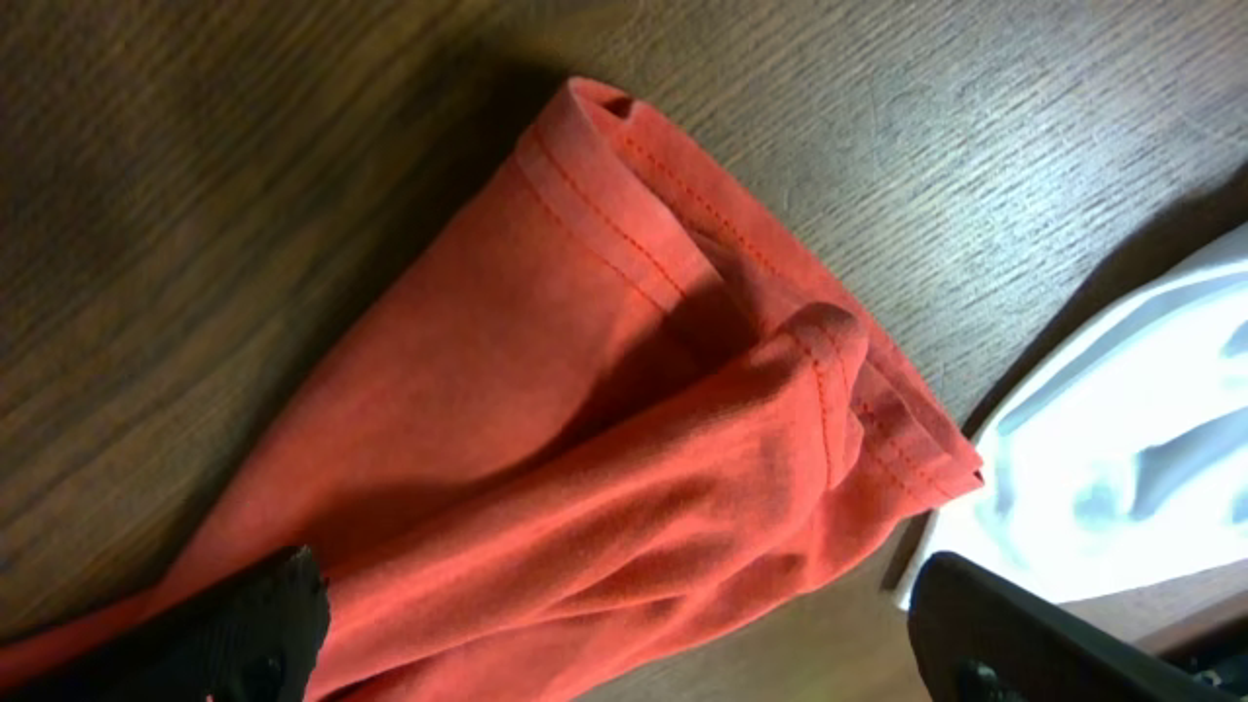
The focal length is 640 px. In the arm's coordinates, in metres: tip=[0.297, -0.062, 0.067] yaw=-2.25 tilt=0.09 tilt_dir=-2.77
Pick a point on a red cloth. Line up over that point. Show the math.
Red cloth: at (617, 431)
Spot straight below the gripper: (598, 385)
Offset right in the image ≈ 0.004 m
Offset up in the image ≈ -0.008 m
Image right, in the arm's axes = (cos(yaw), sin(yaw)) = (cos(-2.25), sin(-2.25)) = (-0.628, -0.778)
Image up, in the arm's axes = (-sin(yaw), cos(yaw)) = (0.778, -0.628)
Move = offset right · image right + offset up · image up = 0.004 · (-0.628, -0.778) + (-0.008) · (0.778, -0.628) = (-0.009, 0.002) m
Goal = tip + move = (0.297, -0.062) + (-0.009, 0.002) = (0.288, -0.060) m
Length of the move = √((-0.009)² + 0.002²) = 0.009 m
Lined up to begin with (within 0.02 m)? 0.009 < 0.02, so yes
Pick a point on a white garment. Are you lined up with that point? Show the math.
White garment: at (1106, 513)
Spot straight below the gripper: (598, 385)
Offset right in the image ≈ 0.156 m
Offset up in the image ≈ -0.058 m
Image right, in the arm's axes = (cos(yaw), sin(yaw)) = (cos(-2.25), sin(-2.25)) = (-0.628, -0.778)
Image up, in the arm's axes = (-sin(yaw), cos(yaw)) = (0.778, -0.628)
Move = offset right · image right + offset up · image up = 0.156 · (-0.628, -0.778) + (-0.058) · (0.778, -0.628) = (-0.143, -0.085) m
Goal = tip + move = (0.297, -0.062) + (-0.143, -0.085) = (0.154, -0.147) m
Length of the move = √((-0.143)² + (-0.085)²) = 0.166 m
Lined up (within 0.02 m)? 0.166 ≥ 0.02, so no
